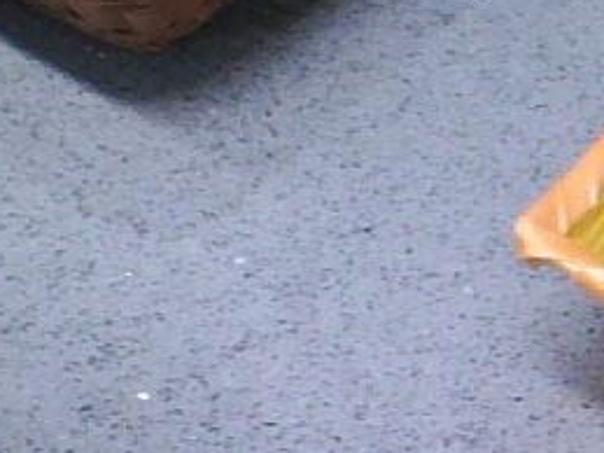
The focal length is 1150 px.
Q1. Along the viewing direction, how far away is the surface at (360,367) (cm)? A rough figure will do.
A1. 37

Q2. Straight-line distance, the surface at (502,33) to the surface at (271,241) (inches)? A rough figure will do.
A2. 6

